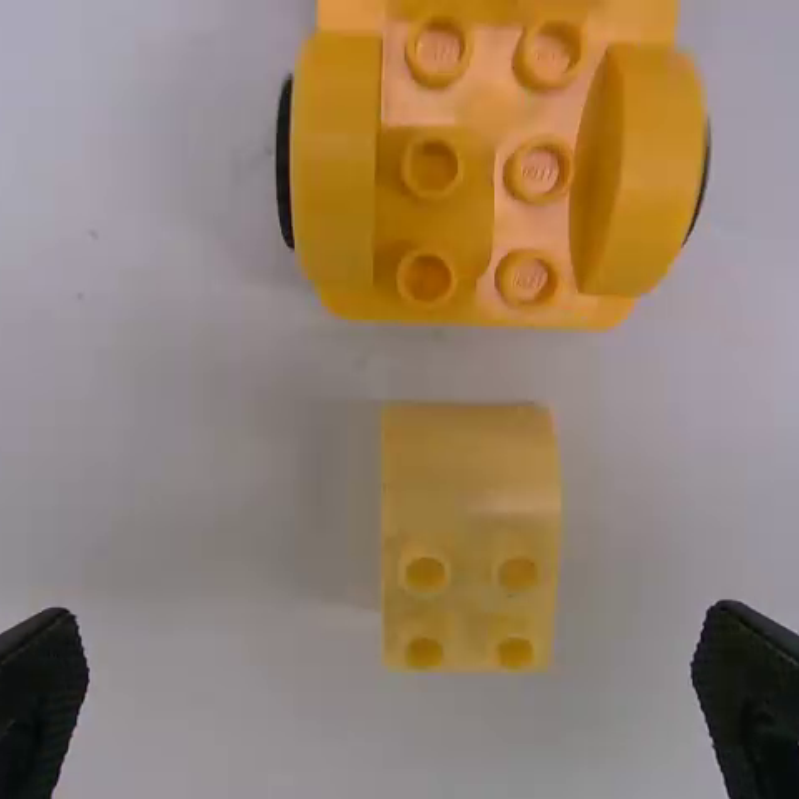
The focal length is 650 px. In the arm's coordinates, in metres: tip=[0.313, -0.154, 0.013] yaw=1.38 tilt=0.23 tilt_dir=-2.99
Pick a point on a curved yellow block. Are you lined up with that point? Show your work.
Curved yellow block: at (473, 533)
Where the gripper would land: (400, 577)
Error right in the picture ≈ 0.013 m
Error up in the picture ≈ 0.009 m
Picture right, in the arm's axes = (cos(yaw), sin(yaw)) = (cos(1.38), sin(1.38)) = (0.190, 0.982)
Picture up, in the arm's axes = (-sin(yaw), cos(yaw)) = (-0.982, 0.190)
Move = error right × picture right + error up × picture up = 0.013 × (0.190, 0.982) + 0.009 × (-0.982, 0.190) = (-0.006, 0.014) m
Target = tip + move = (0.313, -0.154) + (-0.006, 0.014) = (0.307, -0.140) m
Distance to move = √((-0.006)² + 0.014²) = 0.015 m
Lined up (within 0.02 m)? 0.015 < 0.02, so yes
